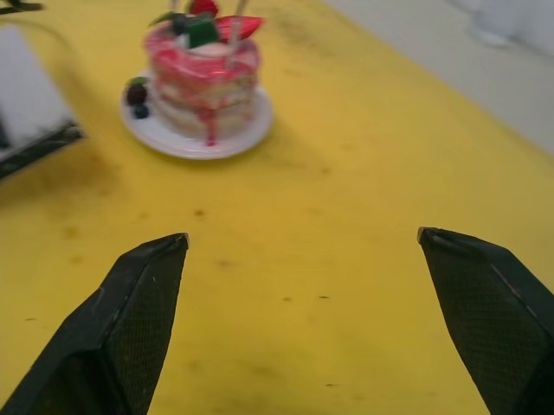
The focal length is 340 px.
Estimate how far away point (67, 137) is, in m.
0.186
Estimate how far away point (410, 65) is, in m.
0.403
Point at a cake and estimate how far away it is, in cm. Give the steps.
Location: (201, 81)
Edges: (149, 62), (257, 80)
Span in pixels = sqrt((257 - 149)^2 + (80 - 62)^2) = 109 px
True span: about 7.4 cm
Depth = focal length * true span / span in pixels = 340 * 7.4 / 109 = 23.1 cm
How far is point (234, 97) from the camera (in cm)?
23.5
